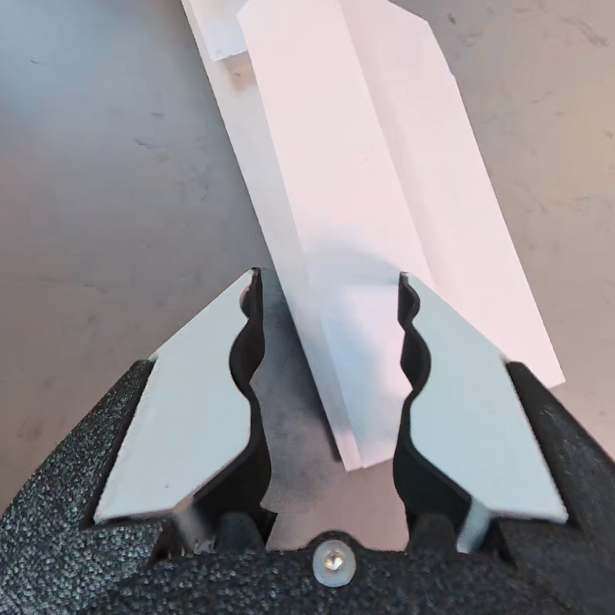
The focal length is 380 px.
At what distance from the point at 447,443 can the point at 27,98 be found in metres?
0.21

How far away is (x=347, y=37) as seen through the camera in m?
0.17

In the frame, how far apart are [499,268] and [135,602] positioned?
0.17 m

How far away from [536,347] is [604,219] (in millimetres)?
72

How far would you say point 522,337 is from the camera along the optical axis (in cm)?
16.6

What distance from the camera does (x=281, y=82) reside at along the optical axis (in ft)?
0.55

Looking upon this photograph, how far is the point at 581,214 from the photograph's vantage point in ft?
0.57

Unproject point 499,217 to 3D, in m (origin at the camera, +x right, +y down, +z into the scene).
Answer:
(0.090, -0.042, 0.173)

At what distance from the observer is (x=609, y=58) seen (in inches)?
7.30

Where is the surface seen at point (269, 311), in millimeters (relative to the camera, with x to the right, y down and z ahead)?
(-15, 2, 165)

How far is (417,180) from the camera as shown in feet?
0.57

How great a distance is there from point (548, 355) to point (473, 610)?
151 mm

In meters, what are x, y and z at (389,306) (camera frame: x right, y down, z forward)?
(0.036, 0.000, 0.162)

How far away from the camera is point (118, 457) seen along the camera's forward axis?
7.2cm

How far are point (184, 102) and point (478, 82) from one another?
0.452 feet

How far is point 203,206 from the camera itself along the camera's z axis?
17.1 cm

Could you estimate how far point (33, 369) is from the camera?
0.16 m
